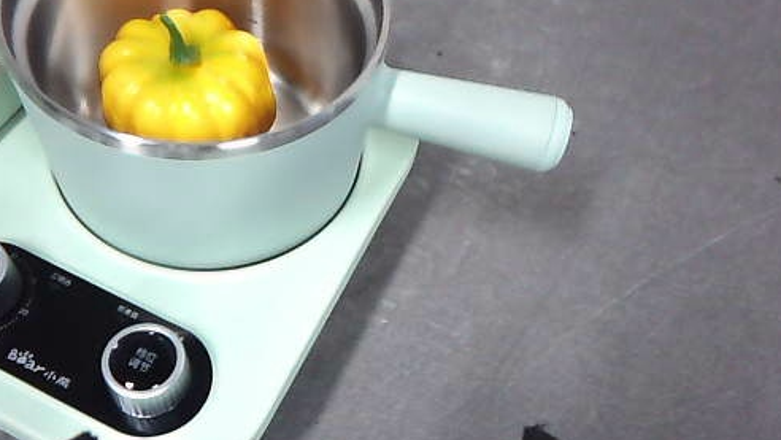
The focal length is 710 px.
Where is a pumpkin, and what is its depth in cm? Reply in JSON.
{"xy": [186, 73], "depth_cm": 31.6}
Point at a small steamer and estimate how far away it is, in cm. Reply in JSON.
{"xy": [215, 188], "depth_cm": 27.3}
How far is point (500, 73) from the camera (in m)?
0.47
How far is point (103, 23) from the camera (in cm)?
33.0
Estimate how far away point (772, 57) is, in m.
0.49
